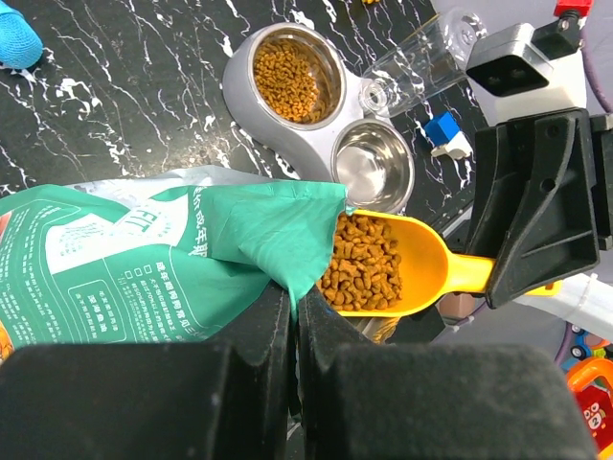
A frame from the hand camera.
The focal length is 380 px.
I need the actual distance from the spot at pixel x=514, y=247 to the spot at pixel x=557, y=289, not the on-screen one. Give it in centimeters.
7.1 cm
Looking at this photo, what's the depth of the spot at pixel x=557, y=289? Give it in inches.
10.5 in
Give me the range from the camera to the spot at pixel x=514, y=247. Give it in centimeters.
23.0 cm
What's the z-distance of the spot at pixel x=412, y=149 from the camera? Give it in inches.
23.7 in
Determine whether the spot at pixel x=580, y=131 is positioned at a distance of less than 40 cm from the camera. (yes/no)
yes
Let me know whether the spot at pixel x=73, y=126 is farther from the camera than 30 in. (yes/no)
no
